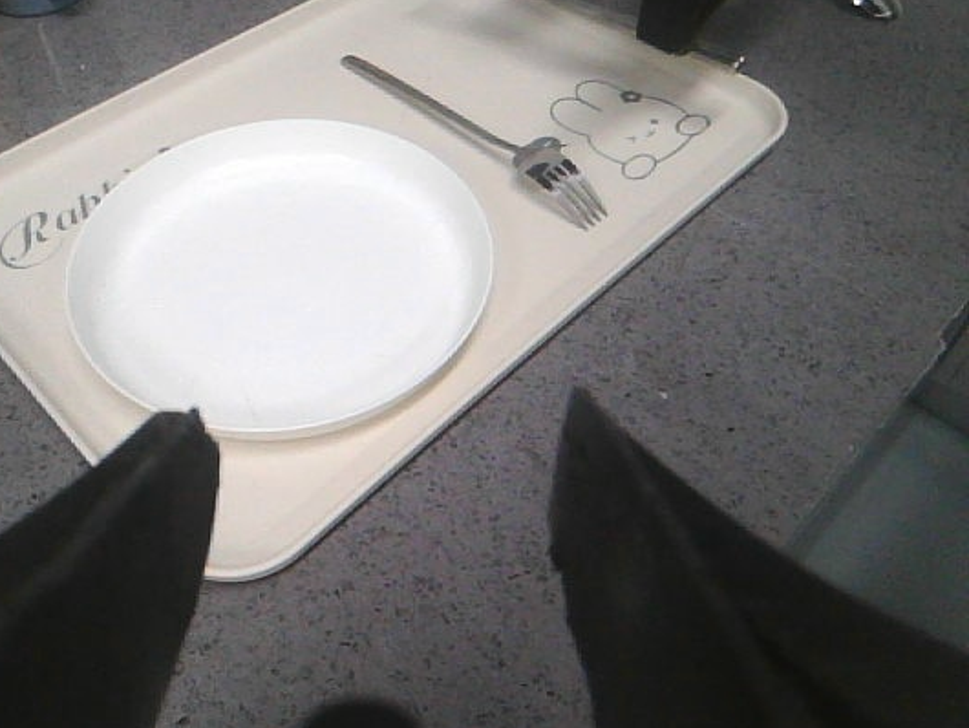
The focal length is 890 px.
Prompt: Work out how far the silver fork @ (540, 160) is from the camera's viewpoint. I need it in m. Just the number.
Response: 0.439

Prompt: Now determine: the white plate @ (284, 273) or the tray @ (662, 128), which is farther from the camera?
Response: tray

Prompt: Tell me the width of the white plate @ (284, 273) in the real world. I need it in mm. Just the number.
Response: 181

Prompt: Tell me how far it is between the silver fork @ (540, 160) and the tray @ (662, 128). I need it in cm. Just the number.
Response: 7.9

